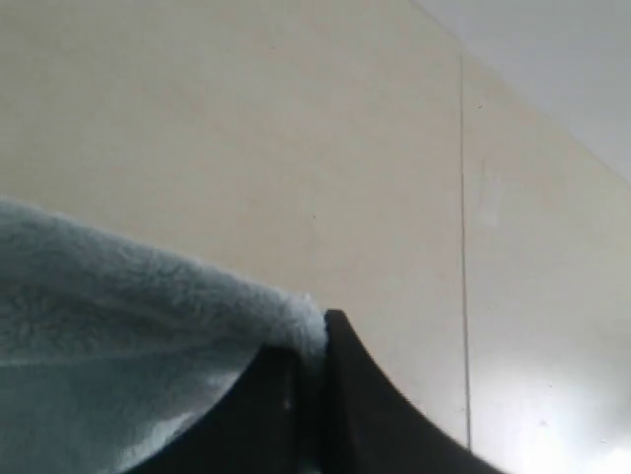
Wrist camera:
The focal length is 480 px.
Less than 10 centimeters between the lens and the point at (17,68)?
no
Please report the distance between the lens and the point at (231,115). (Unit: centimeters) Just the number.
34.5
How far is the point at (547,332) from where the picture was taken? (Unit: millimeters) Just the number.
552
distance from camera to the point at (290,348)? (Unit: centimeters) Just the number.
9.6
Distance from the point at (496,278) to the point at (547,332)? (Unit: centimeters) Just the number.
10.4
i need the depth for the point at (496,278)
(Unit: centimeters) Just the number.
51.3
